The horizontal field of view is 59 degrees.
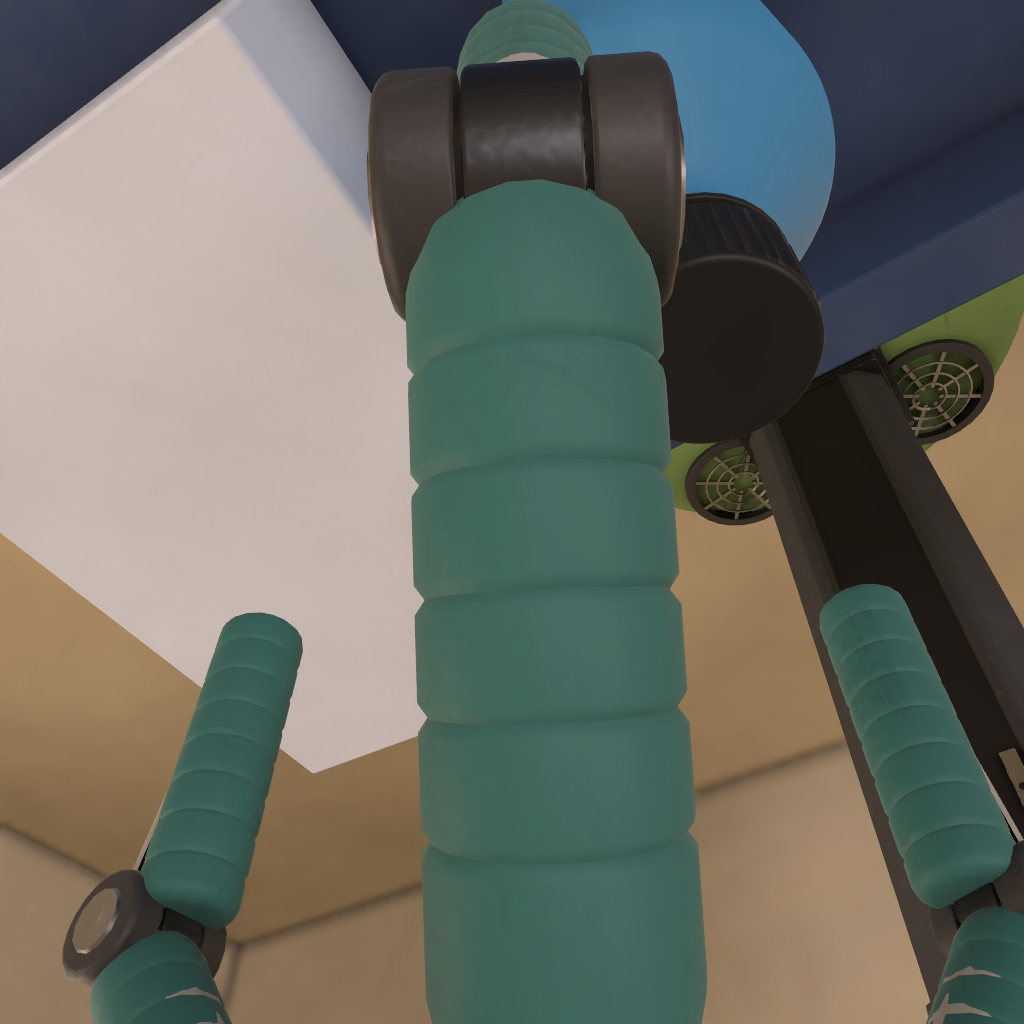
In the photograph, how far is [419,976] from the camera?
2067 mm

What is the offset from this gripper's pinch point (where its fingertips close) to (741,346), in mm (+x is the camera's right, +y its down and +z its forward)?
(27, -20, -4)

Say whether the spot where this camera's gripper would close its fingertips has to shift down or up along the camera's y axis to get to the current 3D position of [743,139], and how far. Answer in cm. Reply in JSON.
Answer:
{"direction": "up", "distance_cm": 5.8}

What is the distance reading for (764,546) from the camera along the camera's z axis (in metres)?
1.479

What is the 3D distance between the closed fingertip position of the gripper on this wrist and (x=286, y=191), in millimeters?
167

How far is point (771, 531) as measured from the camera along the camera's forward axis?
145.7cm

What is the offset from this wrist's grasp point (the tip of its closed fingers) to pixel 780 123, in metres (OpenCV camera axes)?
(0.041, -0.063, 0.022)

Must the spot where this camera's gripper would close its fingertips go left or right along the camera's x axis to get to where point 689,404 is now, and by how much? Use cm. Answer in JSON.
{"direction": "right", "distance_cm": 2.1}

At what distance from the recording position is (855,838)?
1.698 meters

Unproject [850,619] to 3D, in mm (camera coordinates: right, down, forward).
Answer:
(53, 17, 140)

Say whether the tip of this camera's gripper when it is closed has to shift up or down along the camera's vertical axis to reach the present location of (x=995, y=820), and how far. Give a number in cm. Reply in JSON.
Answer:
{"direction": "down", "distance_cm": 4.3}

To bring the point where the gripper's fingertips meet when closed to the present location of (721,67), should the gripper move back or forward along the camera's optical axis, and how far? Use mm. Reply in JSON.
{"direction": "forward", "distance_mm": 19}

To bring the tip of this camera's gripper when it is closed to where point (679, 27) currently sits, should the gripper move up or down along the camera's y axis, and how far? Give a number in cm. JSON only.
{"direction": "up", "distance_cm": 7.9}

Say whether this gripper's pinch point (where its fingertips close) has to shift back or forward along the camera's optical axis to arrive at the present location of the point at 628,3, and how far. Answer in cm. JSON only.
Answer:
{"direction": "forward", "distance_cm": 2.5}

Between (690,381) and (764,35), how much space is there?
0.230 feet

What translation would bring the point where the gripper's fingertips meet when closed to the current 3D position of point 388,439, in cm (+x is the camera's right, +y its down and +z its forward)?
(-4.9, -2.2, 18.1)

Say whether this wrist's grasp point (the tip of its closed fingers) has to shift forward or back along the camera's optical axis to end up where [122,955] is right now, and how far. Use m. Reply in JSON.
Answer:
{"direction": "back", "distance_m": 0.023}

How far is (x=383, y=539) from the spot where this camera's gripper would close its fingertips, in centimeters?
21.9
